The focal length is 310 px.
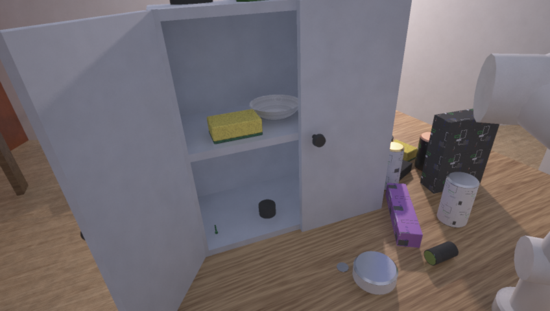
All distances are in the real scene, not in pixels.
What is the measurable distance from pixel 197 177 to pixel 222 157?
0.089 m

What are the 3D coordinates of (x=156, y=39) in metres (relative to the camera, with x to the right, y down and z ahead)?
(-0.180, -0.176, 0.468)

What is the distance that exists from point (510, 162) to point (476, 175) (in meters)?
0.214

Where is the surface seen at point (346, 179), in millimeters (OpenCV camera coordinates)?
(166, 55, 720)

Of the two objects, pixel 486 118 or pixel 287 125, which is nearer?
pixel 486 118

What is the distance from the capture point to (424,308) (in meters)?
0.563

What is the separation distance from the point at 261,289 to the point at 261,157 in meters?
0.378

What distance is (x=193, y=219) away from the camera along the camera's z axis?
0.624 metres

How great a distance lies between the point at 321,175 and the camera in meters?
0.689

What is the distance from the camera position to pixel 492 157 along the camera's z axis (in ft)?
3.321

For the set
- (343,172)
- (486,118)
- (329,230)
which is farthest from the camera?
(329,230)

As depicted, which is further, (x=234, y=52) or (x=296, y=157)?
(x=296, y=157)

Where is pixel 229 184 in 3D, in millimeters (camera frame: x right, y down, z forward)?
(-131, 86, 893)

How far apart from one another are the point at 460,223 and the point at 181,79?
738 millimetres

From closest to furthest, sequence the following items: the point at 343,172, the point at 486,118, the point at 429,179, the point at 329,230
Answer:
the point at 486,118 < the point at 343,172 < the point at 329,230 < the point at 429,179

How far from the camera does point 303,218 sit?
0.729 meters

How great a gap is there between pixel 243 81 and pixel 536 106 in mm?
606

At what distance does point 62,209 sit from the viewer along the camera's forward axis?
2.413 meters

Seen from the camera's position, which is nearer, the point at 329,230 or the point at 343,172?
the point at 343,172

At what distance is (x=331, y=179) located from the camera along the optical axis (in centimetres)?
70.6

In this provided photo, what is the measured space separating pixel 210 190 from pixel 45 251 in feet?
6.005

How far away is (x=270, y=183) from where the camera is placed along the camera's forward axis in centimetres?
91.5

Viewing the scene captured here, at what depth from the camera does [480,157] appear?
0.840 m
